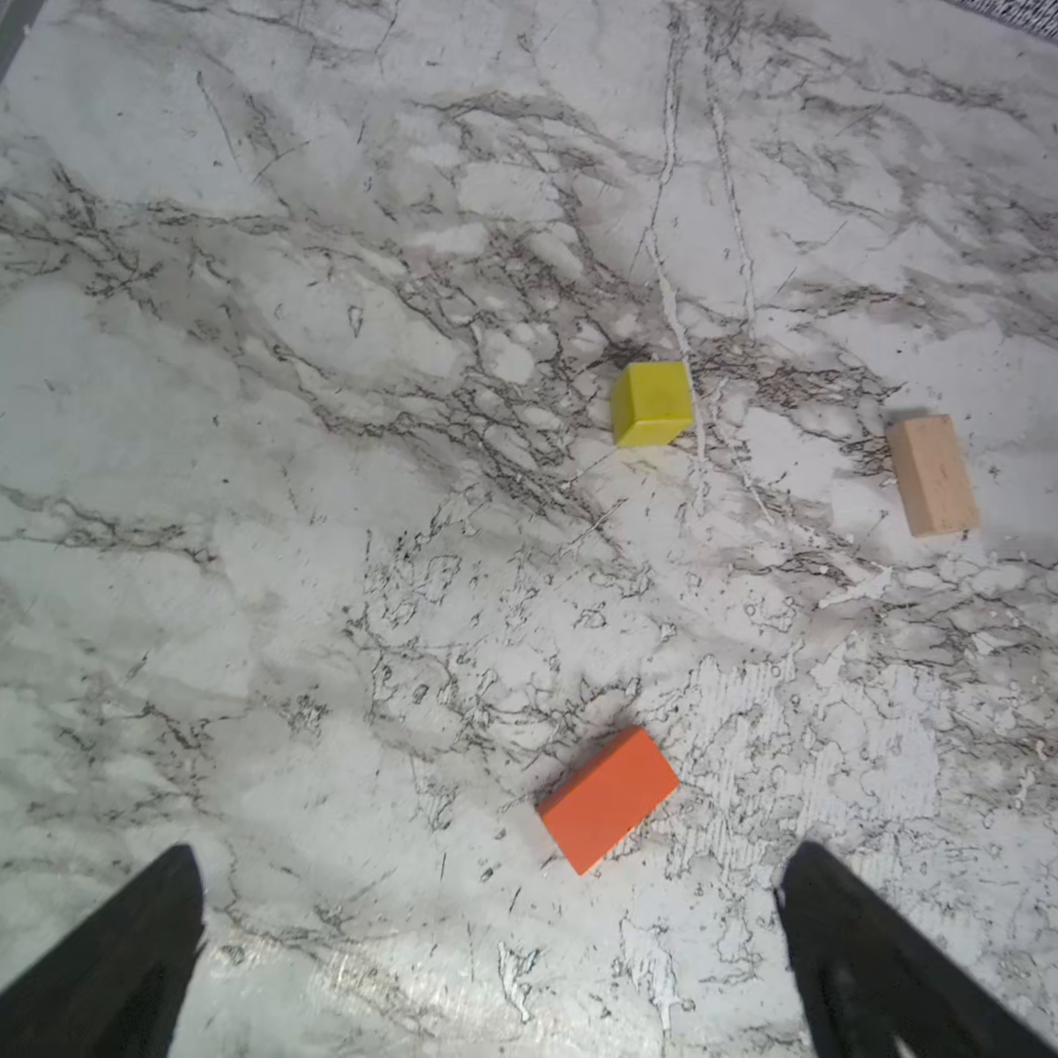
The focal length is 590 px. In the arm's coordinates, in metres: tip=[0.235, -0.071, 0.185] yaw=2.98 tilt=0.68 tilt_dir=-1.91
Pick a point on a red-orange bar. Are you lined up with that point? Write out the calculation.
Red-orange bar: pixel (607, 799)
Where the gripper would land, going straight down: (426, 749)
Gap right in the image: about 0.079 m
Gap up in the image: about -0.020 m
Image right, in the arm's axes = (cos(yaw), sin(yaw)) = (cos(2.98), sin(2.98)) = (-0.987, 0.161)
Image up, in the arm's axes = (-sin(yaw), cos(yaw)) = (-0.161, -0.987)
Move = gap right * image right + gap up * image up = 0.079 * (-0.987, 0.161) + (-0.020) * (-0.161, -0.987) = (-0.075, 0.032) m
Target = tip + move = (0.235, -0.071) + (-0.075, 0.032) = (0.160, -0.039) m
Distance to move = sqrt((-0.075)^2 + 0.032^2) = 0.082 m
Lined up (within 0.02 m)? 0.082 >= 0.02, so no
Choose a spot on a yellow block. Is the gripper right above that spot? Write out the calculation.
Yellow block: pixel (653, 387)
Where the gripper would land, going straight down: (426, 749)
Gap right in the image: about 0.106 m
Gap up in the image: about 0.157 m
Image right, in the arm's axes = (cos(yaw), sin(yaw)) = (cos(2.98), sin(2.98)) = (-0.987, 0.161)
Image up, in the arm's axes = (-sin(yaw), cos(yaw)) = (-0.161, -0.987)
Move = gap right * image right + gap up * image up = 0.106 * (-0.987, 0.161) + 0.157 * (-0.161, -0.987) = (-0.130, -0.138) m
Target = tip + move = (0.235, -0.071) + (-0.130, -0.138) = (0.105, -0.209) m
Distance to move = sqrt((-0.130)^2 + (-0.138)^2) = 0.190 m
Lined up (within 0.02 m)? 0.190 >= 0.02, so no
